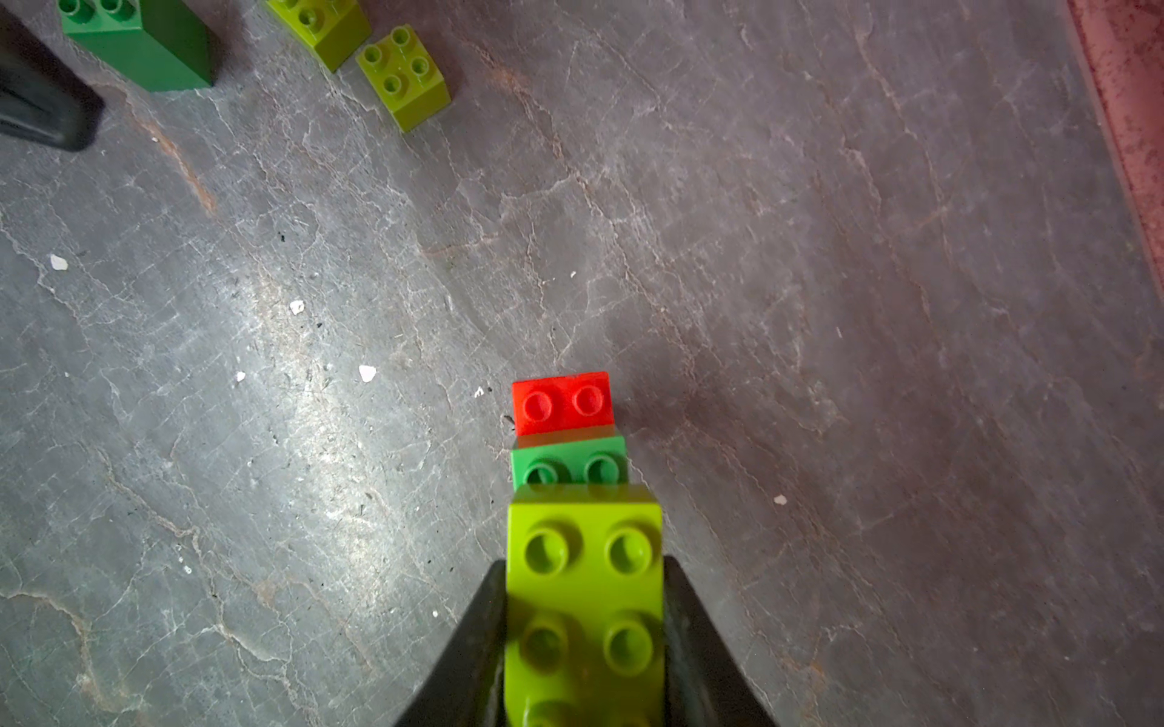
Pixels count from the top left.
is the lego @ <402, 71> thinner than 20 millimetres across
no
